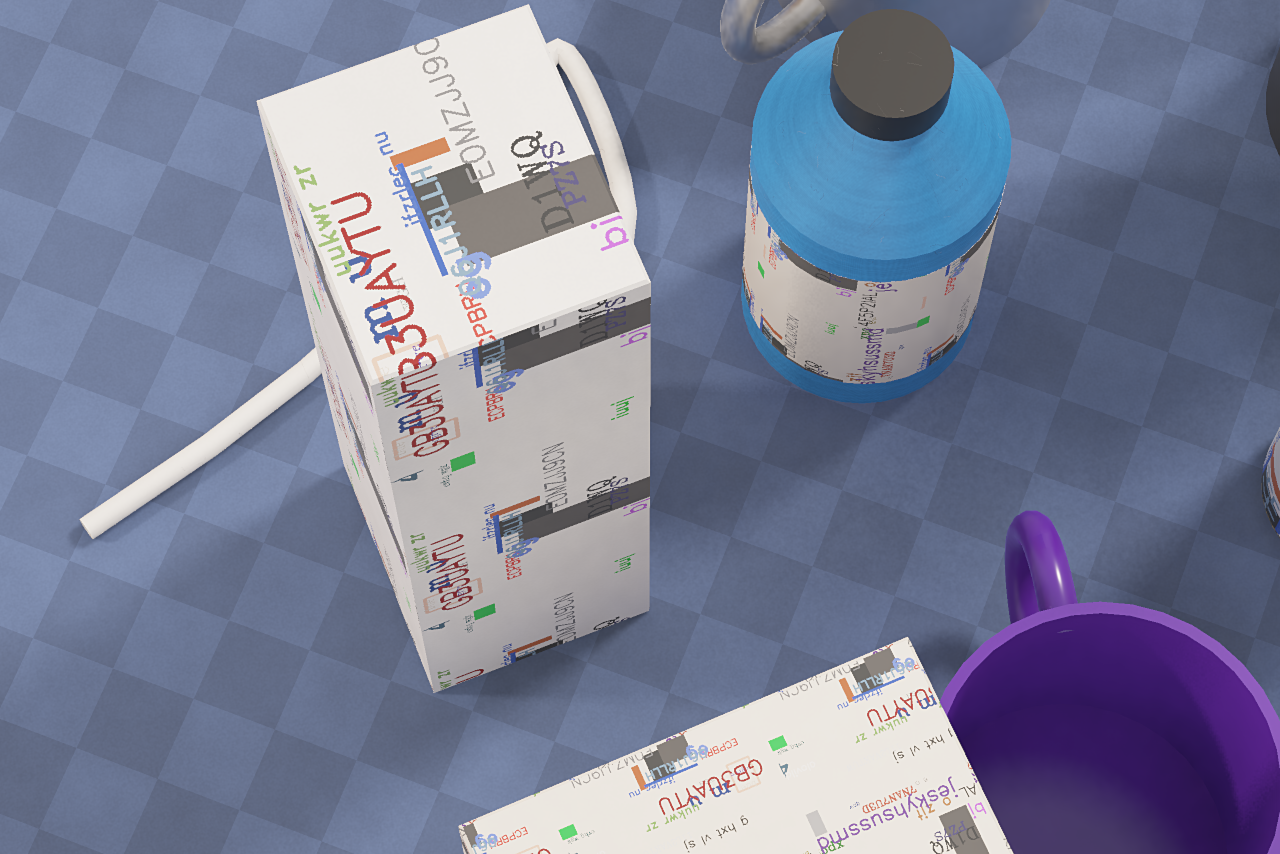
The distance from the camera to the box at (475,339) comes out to seven hundred three millimetres.
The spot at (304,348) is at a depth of nine hundred forty-eight millimetres.
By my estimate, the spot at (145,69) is nine hundred eighty millimetres from the camera.
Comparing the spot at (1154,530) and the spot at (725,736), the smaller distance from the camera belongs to the spot at (725,736).
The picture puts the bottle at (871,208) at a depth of eight hundred forty-one millimetres.
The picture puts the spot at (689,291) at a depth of nine hundred fifty-four millimetres.
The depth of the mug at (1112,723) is nine hundred four millimetres.
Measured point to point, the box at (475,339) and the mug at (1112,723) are two hundred seventy-seven millimetres apart.
